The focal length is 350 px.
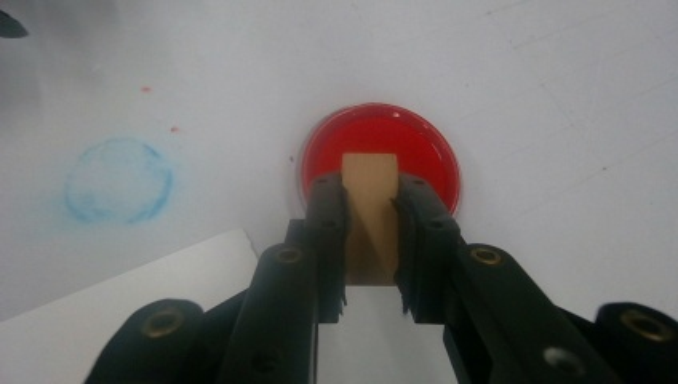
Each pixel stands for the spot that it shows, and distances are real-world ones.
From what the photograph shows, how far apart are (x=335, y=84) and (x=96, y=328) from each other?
162 mm

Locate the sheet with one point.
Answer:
[120, 319]

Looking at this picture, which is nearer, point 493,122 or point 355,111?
point 355,111

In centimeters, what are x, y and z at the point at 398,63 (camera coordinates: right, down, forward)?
(3.6, -7.6, 20.5)

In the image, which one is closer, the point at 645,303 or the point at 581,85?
the point at 645,303

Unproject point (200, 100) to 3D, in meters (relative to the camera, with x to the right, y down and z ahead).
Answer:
(-0.073, -0.049, 0.184)

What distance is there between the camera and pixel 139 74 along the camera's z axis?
0.185 meters

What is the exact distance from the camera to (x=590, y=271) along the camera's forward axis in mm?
175

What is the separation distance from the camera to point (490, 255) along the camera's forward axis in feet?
0.238

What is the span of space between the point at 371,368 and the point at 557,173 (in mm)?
144

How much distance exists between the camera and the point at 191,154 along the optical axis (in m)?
0.173

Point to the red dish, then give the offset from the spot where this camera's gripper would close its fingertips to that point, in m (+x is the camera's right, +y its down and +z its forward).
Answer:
[371, 130], offset (0.008, -0.037, 0.061)

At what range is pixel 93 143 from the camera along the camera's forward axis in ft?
0.558

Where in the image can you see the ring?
(119, 181)

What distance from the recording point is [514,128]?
198 millimetres

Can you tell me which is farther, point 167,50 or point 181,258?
point 167,50

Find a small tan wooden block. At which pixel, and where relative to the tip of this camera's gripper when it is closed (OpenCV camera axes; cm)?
[370, 212], offset (0.0, -0.1, -1.7)

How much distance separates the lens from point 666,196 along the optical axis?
0.194 m

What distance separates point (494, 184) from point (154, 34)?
0.206m

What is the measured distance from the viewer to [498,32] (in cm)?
22.1

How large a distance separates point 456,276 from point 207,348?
0.049 m
